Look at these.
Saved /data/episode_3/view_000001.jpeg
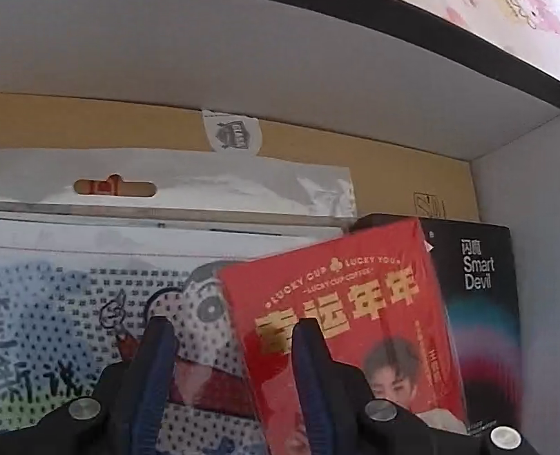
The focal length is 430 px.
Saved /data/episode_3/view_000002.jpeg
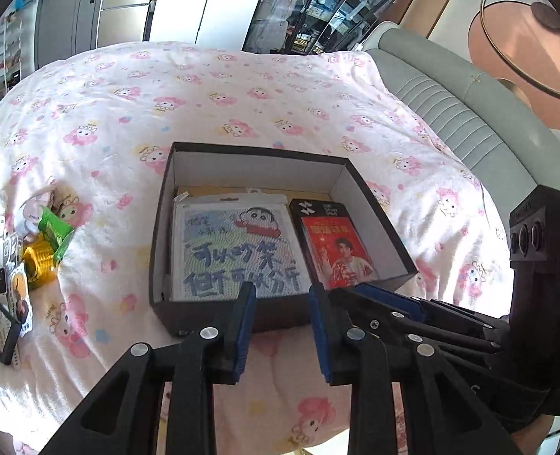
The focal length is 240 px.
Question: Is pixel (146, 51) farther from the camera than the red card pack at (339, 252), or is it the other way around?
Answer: pixel (146, 51)

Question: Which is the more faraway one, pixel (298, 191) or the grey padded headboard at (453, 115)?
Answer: grey padded headboard at (453, 115)

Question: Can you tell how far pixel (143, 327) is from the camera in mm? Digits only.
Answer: 224

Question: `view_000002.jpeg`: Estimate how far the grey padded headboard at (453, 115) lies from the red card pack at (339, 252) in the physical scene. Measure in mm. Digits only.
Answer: 867

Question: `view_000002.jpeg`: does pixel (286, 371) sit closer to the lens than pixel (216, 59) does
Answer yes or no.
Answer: Yes.

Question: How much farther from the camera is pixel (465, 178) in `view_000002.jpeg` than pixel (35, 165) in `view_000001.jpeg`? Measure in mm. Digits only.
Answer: 356

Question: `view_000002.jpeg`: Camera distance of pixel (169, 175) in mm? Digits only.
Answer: 272

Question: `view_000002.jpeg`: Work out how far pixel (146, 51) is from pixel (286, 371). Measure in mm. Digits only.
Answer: 1141

